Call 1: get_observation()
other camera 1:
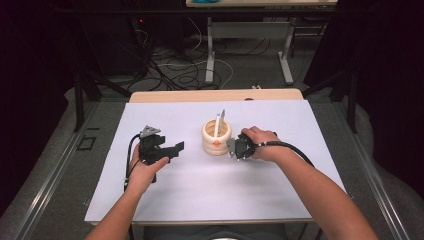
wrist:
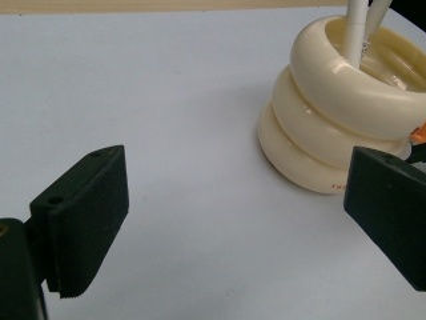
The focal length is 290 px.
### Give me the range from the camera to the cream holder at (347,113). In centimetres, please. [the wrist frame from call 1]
16.4cm

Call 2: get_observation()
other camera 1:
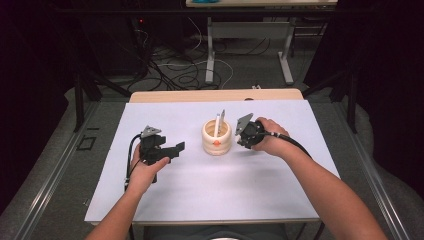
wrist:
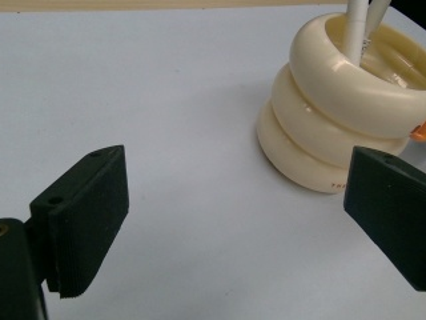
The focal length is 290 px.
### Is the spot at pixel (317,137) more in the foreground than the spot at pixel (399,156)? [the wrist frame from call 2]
yep

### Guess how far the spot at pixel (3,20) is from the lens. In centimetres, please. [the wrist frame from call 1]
27.0cm

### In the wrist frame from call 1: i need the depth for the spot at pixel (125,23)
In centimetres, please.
31.1cm

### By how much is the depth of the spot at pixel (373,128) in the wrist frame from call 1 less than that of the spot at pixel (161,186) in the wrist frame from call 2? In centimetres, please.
3.6cm

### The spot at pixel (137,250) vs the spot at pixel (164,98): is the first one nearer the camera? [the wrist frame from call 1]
yep

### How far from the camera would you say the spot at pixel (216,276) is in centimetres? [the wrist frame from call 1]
17.2cm

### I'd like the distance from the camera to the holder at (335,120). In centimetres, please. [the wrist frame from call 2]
17.1cm

